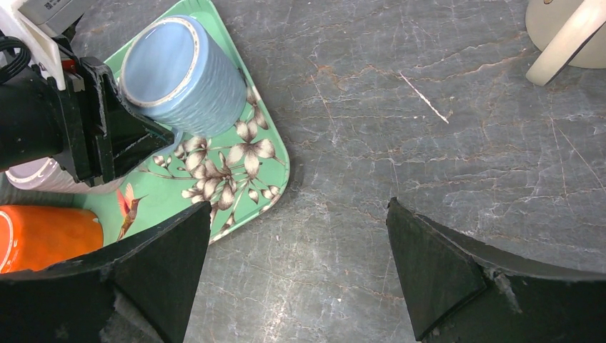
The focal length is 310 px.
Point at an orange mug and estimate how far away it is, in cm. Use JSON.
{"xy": [49, 235], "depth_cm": 31.8}
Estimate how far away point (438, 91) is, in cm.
27.7
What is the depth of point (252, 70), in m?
0.35
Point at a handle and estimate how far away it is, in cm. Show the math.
Pixel: (586, 21)
Edges: (558, 32), (578, 50)
Apparent size = sqrt((578 - 558)^2 + (50 - 32)^2) = 27 px
Physical size: about 1.5 cm
Depth = focal length * physical size / apparent size = 310 * 1.5 / 27 = 17.2 cm
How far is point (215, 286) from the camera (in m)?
0.31
